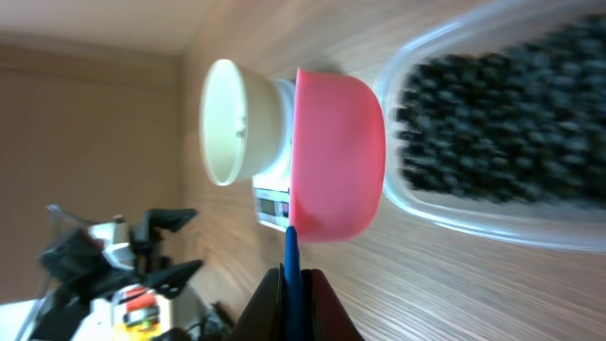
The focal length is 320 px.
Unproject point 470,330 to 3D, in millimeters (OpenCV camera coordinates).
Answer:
(132, 127, 252)

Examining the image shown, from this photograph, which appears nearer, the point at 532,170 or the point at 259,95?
the point at 532,170

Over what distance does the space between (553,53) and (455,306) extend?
7.81 inches

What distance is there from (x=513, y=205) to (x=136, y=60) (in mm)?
1164

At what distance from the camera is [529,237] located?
163 millimetres

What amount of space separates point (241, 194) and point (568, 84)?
56.0 centimetres

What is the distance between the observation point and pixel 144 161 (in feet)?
3.506

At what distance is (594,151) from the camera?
157 millimetres

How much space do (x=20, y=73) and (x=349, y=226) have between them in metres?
1.178

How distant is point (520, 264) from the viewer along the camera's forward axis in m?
0.221

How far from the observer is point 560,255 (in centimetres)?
20.1

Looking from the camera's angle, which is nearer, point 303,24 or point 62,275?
point 303,24

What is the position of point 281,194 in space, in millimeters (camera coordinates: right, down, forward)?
(-31, 34, 457)

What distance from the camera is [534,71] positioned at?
0.567ft

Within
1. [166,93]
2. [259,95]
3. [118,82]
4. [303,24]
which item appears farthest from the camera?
[166,93]

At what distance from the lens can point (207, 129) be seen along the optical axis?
1.630 feet

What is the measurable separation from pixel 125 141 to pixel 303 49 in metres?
0.845

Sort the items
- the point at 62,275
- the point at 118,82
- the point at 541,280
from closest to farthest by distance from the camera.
the point at 541,280
the point at 62,275
the point at 118,82

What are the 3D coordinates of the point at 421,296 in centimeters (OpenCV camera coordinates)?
(10.8, 11.4, 29.0)

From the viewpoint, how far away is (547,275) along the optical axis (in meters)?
0.208

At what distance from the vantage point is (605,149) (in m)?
0.154

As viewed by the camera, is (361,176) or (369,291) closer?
(361,176)

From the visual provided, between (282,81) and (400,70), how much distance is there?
0.785 feet
